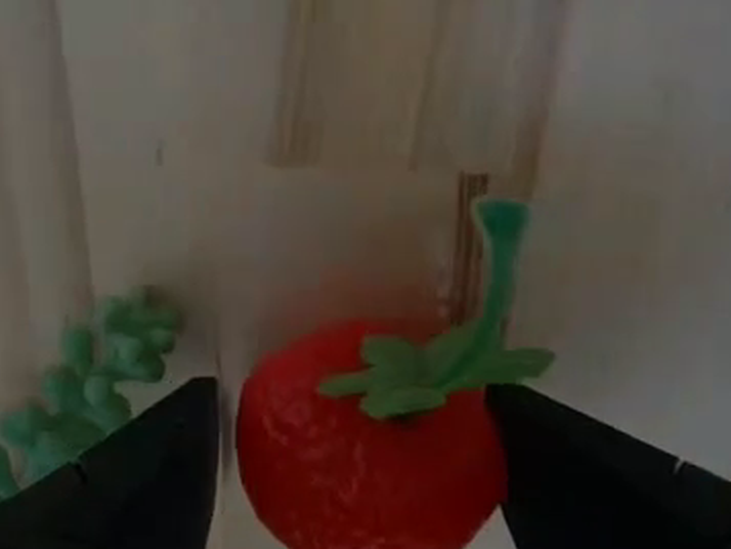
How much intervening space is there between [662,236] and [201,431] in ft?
0.245

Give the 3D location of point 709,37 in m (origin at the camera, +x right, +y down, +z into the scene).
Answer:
(0.046, -0.032, 0.096)

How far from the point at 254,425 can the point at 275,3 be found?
0.061 m

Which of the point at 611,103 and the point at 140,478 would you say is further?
the point at 611,103

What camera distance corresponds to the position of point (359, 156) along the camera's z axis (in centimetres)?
10.1

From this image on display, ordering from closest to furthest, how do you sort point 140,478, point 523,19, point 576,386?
point 140,478 < point 523,19 < point 576,386

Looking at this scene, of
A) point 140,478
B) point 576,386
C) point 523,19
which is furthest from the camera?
point 576,386

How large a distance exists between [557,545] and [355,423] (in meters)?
0.030

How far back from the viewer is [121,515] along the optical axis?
5.9 centimetres

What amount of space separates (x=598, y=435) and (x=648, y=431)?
41 mm

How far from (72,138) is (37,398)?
0.165 feet

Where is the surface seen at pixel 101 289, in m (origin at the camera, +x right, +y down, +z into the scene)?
(-0.045, 0.003, 0.108)

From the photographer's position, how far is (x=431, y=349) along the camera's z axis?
103 mm

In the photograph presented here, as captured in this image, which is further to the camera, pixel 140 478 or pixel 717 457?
pixel 717 457

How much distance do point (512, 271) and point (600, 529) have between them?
43 millimetres

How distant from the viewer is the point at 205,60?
0.095m

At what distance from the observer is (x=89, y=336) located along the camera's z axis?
111 millimetres

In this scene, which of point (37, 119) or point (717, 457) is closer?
point (37, 119)

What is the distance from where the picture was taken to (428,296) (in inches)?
4.32

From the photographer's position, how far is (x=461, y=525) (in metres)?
0.094

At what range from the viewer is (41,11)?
9.2 cm

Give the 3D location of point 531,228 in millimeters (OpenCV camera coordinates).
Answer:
(25, -7, 105)

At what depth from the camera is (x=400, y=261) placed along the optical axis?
10.7 centimetres
